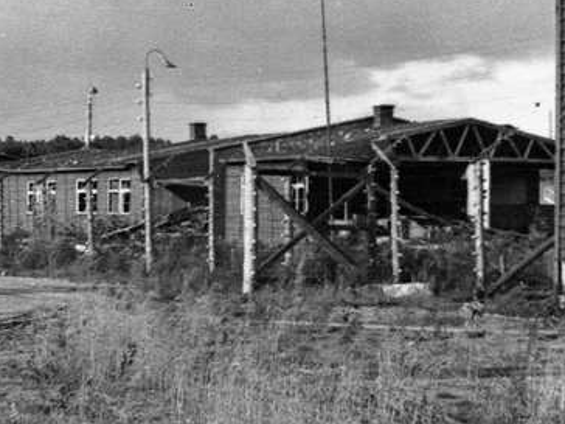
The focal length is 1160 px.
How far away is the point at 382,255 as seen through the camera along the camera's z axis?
964 inches

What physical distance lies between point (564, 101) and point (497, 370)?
7.97 metres

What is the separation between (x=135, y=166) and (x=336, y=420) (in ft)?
119

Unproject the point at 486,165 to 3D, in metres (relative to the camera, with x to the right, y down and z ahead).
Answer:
(3.43, -0.78, 19.29)

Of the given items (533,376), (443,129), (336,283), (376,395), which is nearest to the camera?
(376,395)

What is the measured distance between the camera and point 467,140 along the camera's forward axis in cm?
3746

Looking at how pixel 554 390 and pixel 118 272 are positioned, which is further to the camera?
pixel 118 272

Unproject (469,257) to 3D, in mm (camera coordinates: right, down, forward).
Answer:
(3746, 906, 23123)

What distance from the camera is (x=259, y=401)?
903cm

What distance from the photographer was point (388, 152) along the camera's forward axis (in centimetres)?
2322

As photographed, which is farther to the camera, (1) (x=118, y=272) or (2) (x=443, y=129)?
(2) (x=443, y=129)

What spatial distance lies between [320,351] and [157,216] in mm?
32184

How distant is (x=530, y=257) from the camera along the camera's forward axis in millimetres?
19517

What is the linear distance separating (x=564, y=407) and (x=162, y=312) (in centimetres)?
737

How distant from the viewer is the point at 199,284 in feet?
71.8

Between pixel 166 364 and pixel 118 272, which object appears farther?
pixel 118 272

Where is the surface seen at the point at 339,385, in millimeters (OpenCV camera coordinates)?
(475, 1442, 9733)

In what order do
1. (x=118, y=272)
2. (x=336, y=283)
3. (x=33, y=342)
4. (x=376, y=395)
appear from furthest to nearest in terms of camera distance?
(x=118, y=272), (x=336, y=283), (x=33, y=342), (x=376, y=395)

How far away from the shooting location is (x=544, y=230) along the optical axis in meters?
35.2

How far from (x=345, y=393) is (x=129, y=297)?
33.7ft

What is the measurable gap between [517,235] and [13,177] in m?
34.2

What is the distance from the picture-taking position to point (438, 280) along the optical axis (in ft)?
72.4

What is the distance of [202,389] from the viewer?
34.9ft
